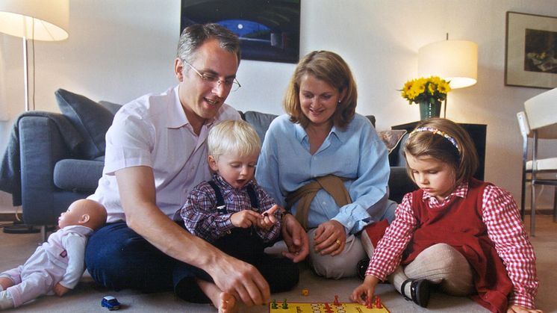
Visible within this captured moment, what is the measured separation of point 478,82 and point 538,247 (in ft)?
5.89

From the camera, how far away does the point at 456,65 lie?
2842 millimetres

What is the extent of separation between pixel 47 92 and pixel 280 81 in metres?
1.68

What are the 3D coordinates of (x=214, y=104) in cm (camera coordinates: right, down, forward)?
(-20, -17, 120)

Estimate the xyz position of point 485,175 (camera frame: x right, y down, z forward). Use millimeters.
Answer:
(1859, 174, 3371)

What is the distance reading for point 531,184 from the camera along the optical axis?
7.98ft

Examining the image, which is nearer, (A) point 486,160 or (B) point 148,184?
(B) point 148,184

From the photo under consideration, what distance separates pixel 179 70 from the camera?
1.23 m

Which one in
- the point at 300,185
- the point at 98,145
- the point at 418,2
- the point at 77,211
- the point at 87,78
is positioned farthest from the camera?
the point at 418,2

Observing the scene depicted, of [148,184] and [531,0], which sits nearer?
[148,184]

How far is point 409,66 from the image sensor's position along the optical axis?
3.21m

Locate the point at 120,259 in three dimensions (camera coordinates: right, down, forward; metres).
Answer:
(-0.44, 0.29, 1.05)

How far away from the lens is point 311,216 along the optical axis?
1.49m

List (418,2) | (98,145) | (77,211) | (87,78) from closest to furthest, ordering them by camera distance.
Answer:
(77,211) → (98,145) → (87,78) → (418,2)

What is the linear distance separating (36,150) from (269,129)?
1.20 meters

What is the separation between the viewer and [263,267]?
46.5 inches

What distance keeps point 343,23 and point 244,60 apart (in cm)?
88

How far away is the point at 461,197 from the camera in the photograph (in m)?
1.13

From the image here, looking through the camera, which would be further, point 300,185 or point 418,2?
point 418,2

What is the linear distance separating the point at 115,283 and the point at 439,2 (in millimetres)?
3325

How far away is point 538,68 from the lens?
3.42 metres

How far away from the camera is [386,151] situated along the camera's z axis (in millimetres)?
1527

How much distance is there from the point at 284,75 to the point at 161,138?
1.94 metres
